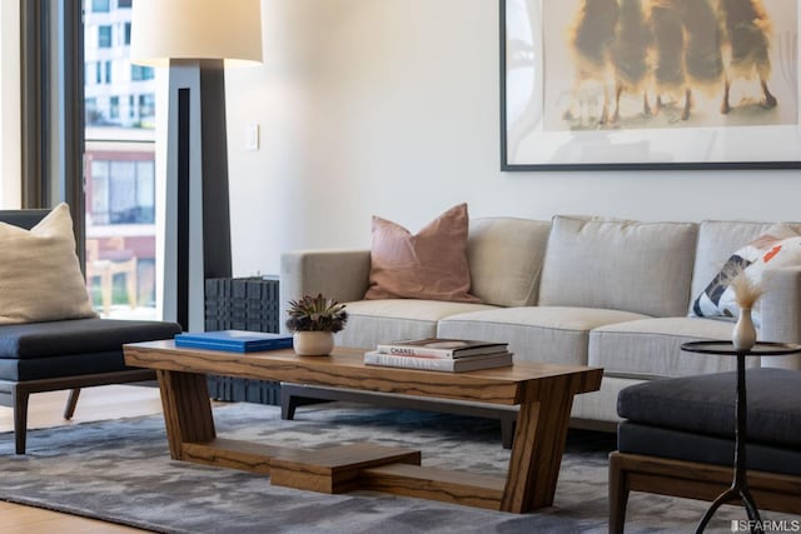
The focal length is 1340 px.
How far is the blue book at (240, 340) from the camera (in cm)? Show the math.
Edge pixels: (175, 337), (292, 344)
True size ≈ 36.1 cm
Apparent size = √((292 − 175)² + (344 − 337)²) = 117 px
Depth = focal length × true size / apparent size = 1340 × 36.1 / 117 = 413.5 cm
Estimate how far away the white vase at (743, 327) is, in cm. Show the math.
Edge pixels: (747, 308), (743, 351)
True size ≈ 8.5 cm
Apparent size = √((747 − 743)² + (351 − 308)²) = 43 px
Depth = focal length × true size / apparent size = 1340 × 8.5 / 43 = 264.9 cm
